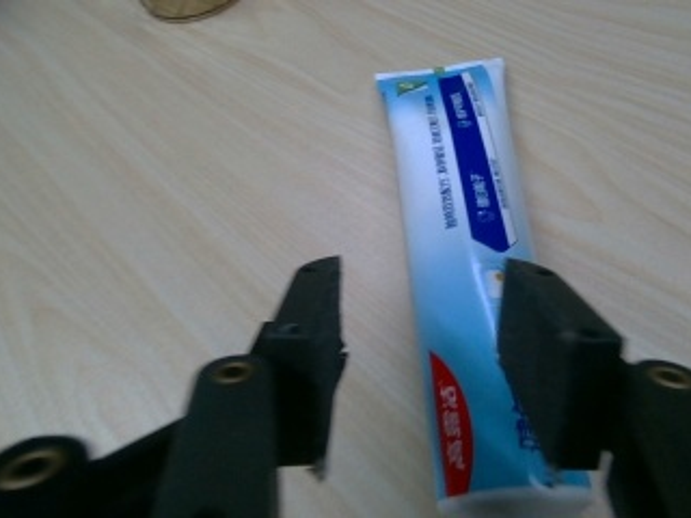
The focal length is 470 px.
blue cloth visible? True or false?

False

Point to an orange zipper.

Not in frame

Say how far point (31, 141) is from the tube at (458, 216). (Unit: cm)

Roughly 22.5 centimetres

how far away is point (381, 55) from the camera in this shot
(Unit: cm)

Roughly 23.7 centimetres

distance from camera to point (154, 402)? (Unit: cm)

Roughly 16.6 centimetres

